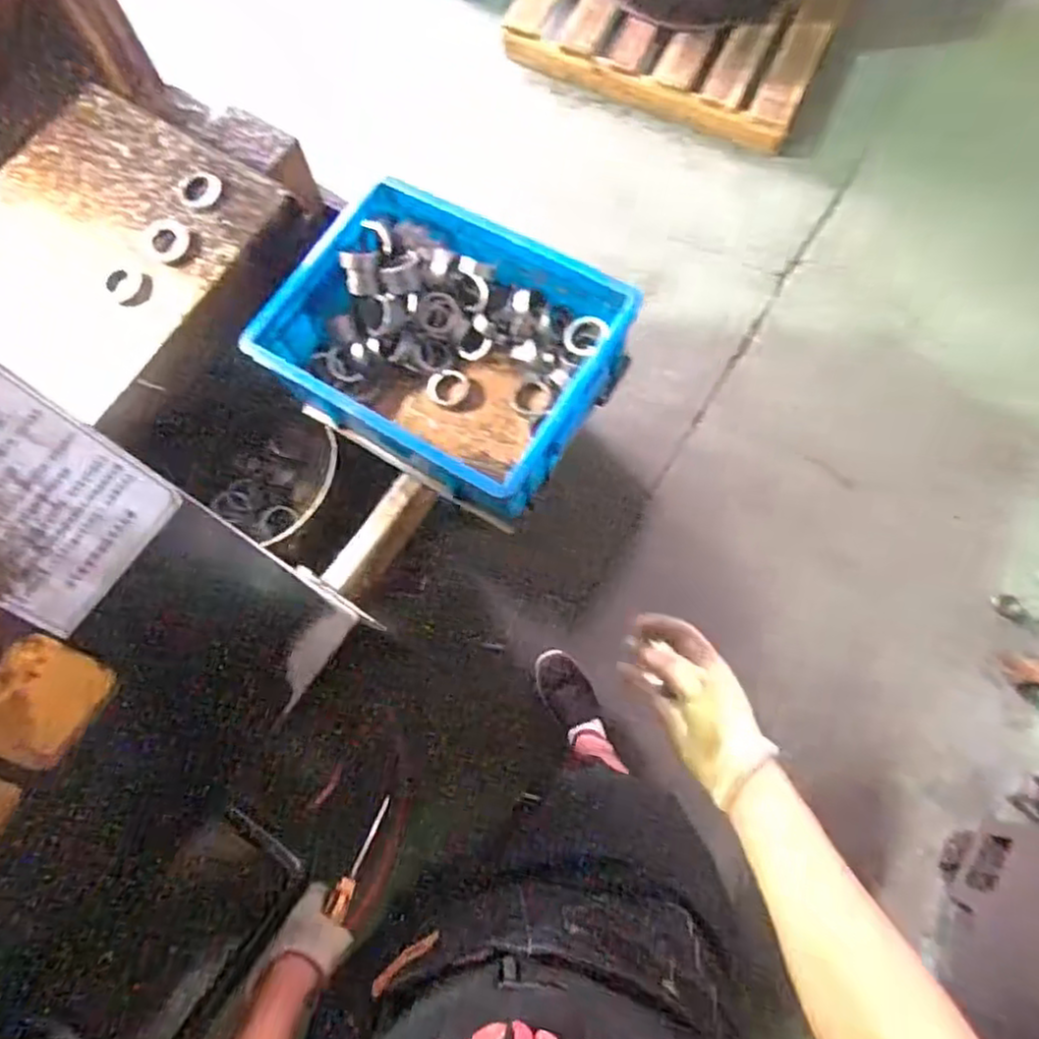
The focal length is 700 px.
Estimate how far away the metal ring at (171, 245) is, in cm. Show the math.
Endpoints: (169, 218), (169, 266)
Actual size ≈ 5.3 cm
Size in the image = 266 − 218 = 48 px
Depth = focal length × actual size ÷ size in the image = 700 × 5.3 ÷ 48 = 77.3 cm
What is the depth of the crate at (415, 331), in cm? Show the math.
Endpoints: (308, 253), (585, 423)
Actual size ≈ 36.1 cm
Size in the image = √((585 − 308)² + (423 − 253)²) = 325 px
Depth = focal length × actual size ÷ size in the image = 700 × 36.1 ÷ 325 = 77.8 cm
